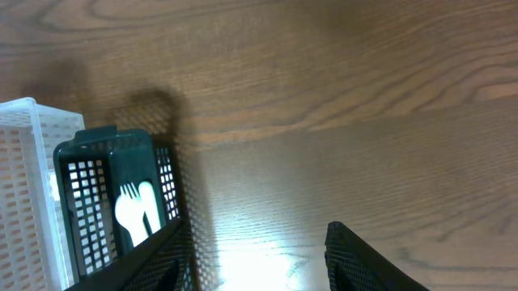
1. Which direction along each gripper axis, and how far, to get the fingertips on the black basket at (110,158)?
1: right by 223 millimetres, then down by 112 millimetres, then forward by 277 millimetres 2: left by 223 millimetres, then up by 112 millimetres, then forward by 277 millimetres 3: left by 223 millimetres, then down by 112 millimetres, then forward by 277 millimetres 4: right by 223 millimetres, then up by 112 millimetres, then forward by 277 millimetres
3
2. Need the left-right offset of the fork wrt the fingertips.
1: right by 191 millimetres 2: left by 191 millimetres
2
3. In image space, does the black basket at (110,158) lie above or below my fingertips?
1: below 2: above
2
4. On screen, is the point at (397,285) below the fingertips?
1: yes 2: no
1
